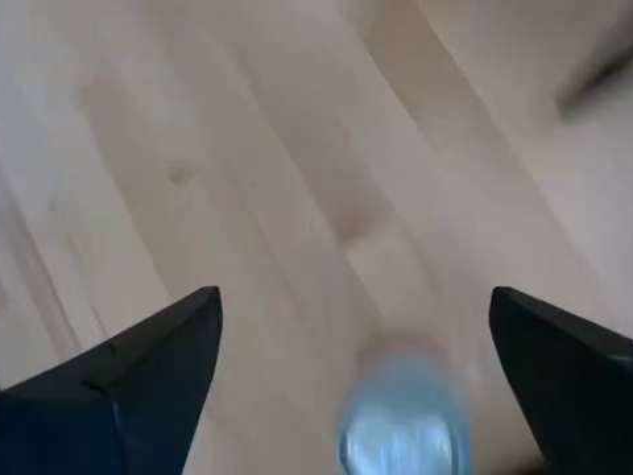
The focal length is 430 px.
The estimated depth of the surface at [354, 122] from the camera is 0.326 meters.
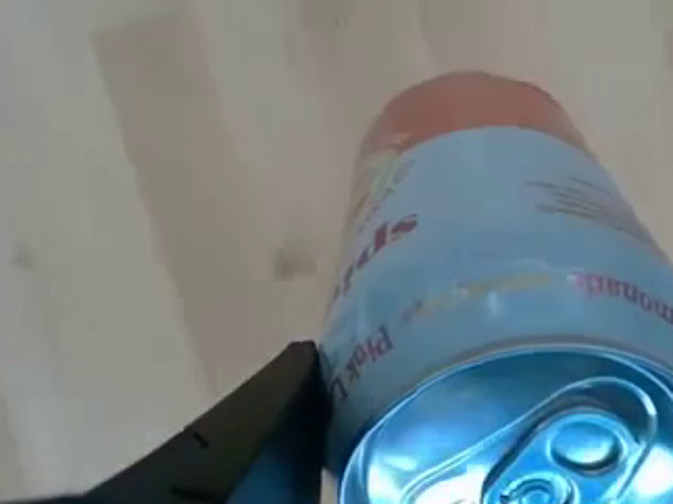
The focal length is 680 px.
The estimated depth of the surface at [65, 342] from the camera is 0.327 meters.
